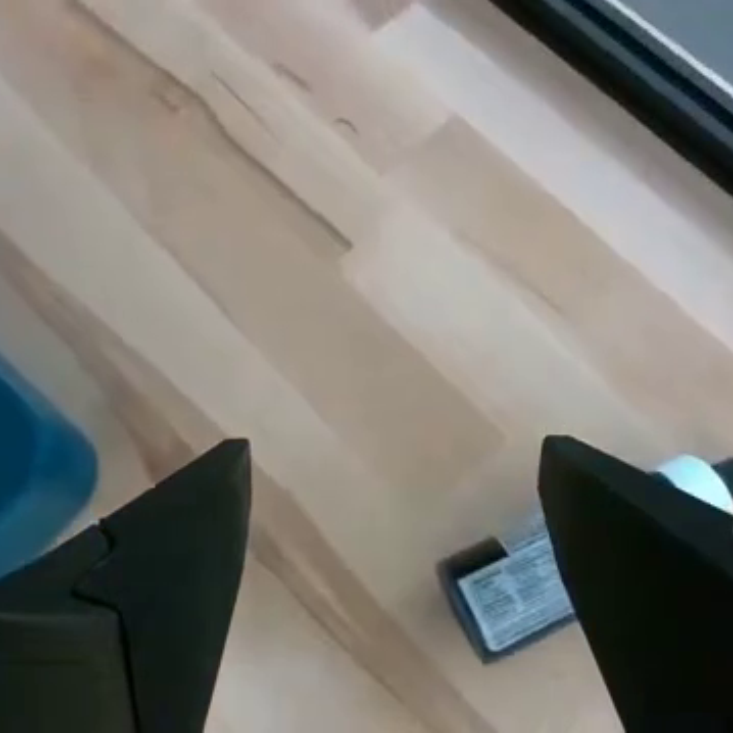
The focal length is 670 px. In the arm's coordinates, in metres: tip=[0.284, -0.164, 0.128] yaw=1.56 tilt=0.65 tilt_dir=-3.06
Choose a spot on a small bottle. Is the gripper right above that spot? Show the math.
Small bottle: pixel (517, 593)
Where the gripper would land: (405, 516)
Offset right in the picture ≈ 0.033 m
Offset up in the picture ≈ -0.025 m
Picture right, in the arm's axes = (cos(yaw), sin(yaw)) = (cos(1.56), sin(1.56)) = (0.011, 1.000)
Picture up, in the arm's axes = (-sin(yaw), cos(yaw)) = (-1.000, 0.011)
Move = offset right × picture right + offset up × picture up = 0.033 × (0.011, 1.000) + (-0.025) × (-1.000, 0.011) = (0.025, 0.033) m
Goal = tip + move = (0.284, -0.164) + (0.025, 0.033) = (0.309, -0.131) m
Distance to move = √(0.025² + 0.033²) = 0.041 m
Lined up (within 0.02 m)? 0.041 ≥ 0.02, so no
